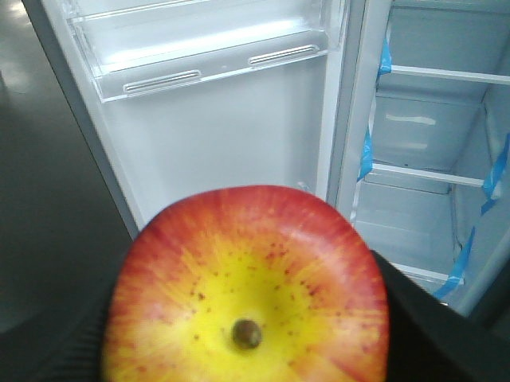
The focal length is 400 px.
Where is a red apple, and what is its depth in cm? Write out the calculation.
Position in the image: (248, 295)
Edges: (116, 283), (383, 283)
Size in pixels = 383 − 116 = 267 px
True size ≈ 6.0 cm
Distance from the camera = focal length × true size ÷ size in pixels = 400 × 6.0 ÷ 267 = 9.0 cm
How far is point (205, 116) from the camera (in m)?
0.517
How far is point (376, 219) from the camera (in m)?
1.325
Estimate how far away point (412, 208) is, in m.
1.241
